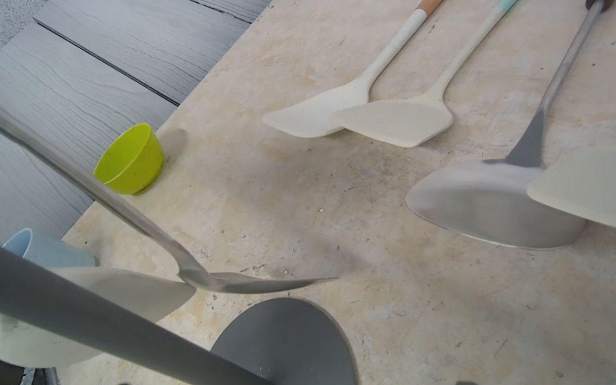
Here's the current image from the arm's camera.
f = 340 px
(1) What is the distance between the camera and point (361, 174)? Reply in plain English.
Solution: Its depth is about 319 millimetres.
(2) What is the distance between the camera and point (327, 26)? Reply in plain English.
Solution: Its depth is about 508 millimetres.
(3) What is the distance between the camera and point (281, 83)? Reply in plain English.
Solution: Its depth is about 483 millimetres.
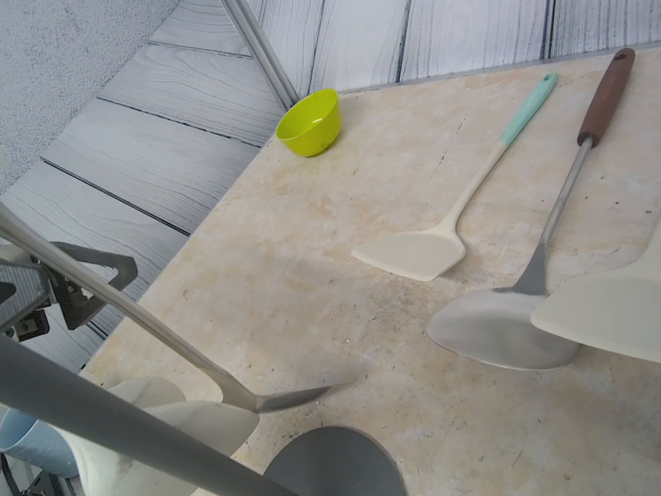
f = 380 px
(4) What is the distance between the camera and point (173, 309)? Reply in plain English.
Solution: Its depth is about 551 millimetres.
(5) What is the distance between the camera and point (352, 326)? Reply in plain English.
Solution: Its depth is about 368 millimetres.
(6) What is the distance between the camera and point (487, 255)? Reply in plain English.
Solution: Its depth is about 346 millimetres.
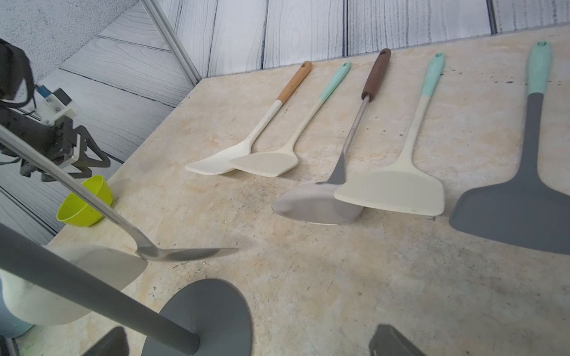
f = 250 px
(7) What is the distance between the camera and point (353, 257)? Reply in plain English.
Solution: Its depth is about 264 millimetres.
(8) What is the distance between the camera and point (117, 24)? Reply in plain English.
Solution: Its depth is about 620 millimetres.
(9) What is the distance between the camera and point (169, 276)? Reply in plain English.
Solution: Its depth is about 323 millimetres.
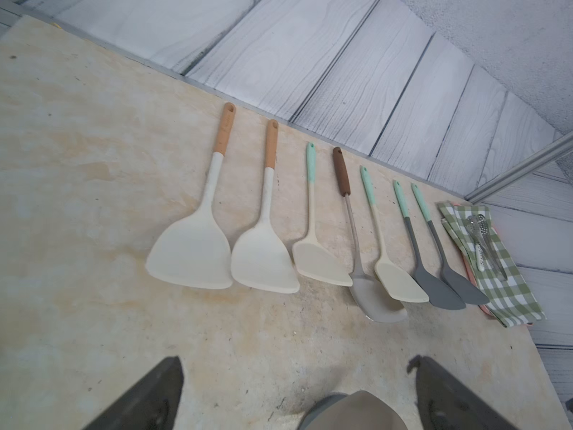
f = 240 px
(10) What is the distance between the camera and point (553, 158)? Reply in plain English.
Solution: Its depth is about 641 millimetres.
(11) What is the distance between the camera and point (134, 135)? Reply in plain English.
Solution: Its depth is about 356 millimetres.
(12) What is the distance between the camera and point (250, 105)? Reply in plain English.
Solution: Its depth is about 501 millimetres.
